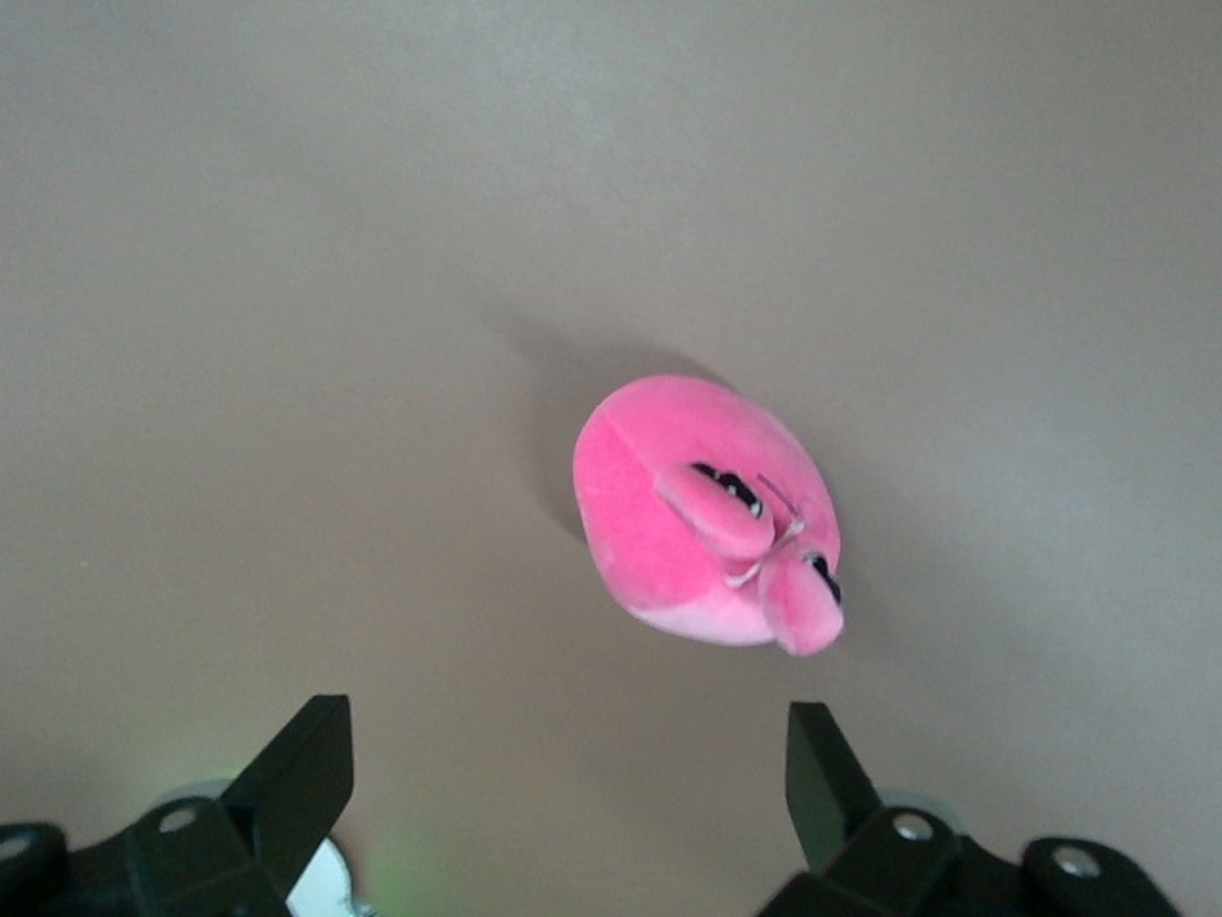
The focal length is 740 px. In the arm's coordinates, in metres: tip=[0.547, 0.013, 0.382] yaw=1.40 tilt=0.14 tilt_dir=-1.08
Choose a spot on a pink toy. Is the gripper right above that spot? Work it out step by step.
Pink toy: pixel (701, 497)
Going straight down, the gripper lands at: (645, 509)
Error right in the image ≈ 0.029 m
Error up in the image ≈ 0.016 m
Image right, in the arm's axes = (cos(yaw), sin(yaw)) = (cos(1.40), sin(1.40)) = (0.170, 0.985)
Image up, in the arm's axes = (-sin(yaw), cos(yaw)) = (-0.985, 0.170)
Move = error right × image right + error up × image up = 0.029 × (0.170, 0.985) + 0.016 × (-0.985, 0.170) = (-0.011, 0.031) m
Goal = tip + move = (0.547, 0.013) + (-0.011, 0.031) = (0.536, 0.044) m
Length of the move = √((-0.011)² + 0.031²) = 0.033 m
Lined up (within 0.02 m)? 0.033 ≥ 0.02, so no
